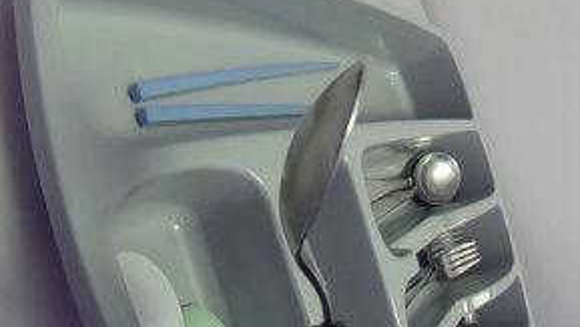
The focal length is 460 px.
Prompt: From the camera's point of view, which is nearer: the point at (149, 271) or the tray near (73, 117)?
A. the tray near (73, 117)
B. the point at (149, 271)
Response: A.

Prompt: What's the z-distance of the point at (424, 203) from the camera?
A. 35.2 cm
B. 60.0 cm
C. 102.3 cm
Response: A.

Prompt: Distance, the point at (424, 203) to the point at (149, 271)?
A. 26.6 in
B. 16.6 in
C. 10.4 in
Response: C.

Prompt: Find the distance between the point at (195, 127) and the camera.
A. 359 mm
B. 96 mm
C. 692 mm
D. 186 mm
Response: D.

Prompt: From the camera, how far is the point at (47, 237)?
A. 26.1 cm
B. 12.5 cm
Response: B.

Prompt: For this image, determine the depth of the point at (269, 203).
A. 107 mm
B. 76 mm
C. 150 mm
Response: C.

